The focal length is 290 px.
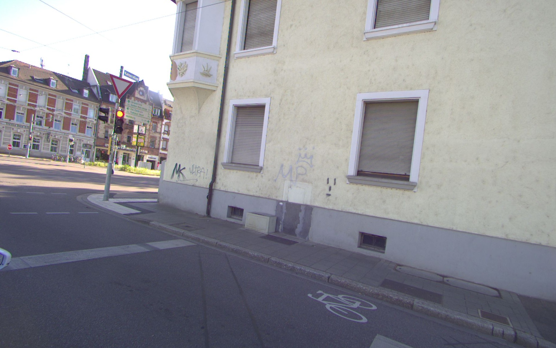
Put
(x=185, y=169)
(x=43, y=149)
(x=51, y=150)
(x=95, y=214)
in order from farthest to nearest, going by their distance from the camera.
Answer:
1. (x=51, y=150)
2. (x=43, y=149)
3. (x=185, y=169)
4. (x=95, y=214)

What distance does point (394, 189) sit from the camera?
6292 millimetres

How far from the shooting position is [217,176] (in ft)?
29.7

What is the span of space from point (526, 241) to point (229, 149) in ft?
24.1

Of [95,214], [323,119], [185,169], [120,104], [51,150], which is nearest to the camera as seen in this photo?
[323,119]

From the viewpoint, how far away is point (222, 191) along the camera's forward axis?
885 centimetres

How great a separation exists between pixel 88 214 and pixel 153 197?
16.3ft

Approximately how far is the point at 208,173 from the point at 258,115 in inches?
96.2

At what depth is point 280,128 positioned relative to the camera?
25.9 ft

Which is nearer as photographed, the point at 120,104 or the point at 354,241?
the point at 354,241

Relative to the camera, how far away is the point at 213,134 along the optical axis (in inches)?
363

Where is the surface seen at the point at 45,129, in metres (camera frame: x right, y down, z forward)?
(-38.95, -8.36, 47.65)

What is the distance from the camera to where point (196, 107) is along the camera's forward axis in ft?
31.5

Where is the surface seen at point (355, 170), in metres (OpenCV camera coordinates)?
(1.80, -0.26, 6.79)

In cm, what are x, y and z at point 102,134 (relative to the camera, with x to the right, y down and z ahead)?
(-3436, -878, 5538)

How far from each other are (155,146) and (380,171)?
66716mm

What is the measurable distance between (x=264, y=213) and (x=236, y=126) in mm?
2866

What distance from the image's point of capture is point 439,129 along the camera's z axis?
5927mm

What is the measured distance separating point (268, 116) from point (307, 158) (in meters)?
1.75

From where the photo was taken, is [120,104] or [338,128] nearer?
[338,128]

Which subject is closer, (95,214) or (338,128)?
(338,128)

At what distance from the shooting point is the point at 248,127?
8723mm

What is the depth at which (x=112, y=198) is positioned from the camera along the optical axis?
10.9 metres
